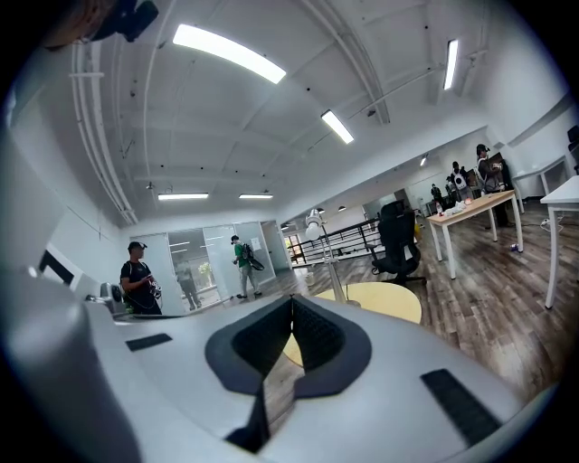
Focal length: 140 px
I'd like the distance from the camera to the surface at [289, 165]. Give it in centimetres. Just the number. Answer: 452.8
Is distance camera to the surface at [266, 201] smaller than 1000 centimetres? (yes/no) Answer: Yes.
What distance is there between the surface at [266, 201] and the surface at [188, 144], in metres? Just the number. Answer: 3.927
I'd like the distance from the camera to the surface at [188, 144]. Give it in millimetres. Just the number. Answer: 2409
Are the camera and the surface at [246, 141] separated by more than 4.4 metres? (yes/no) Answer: No.
